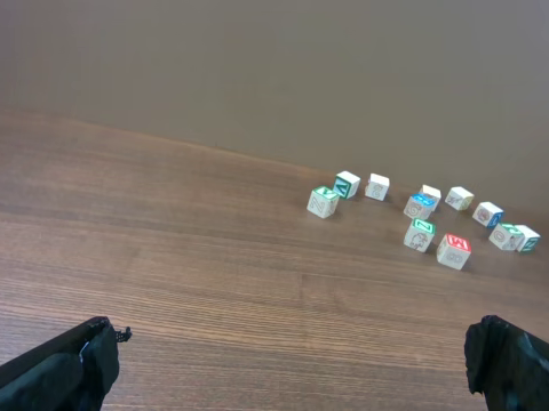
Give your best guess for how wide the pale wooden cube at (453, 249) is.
0.039 m
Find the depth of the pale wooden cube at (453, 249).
0.467 m
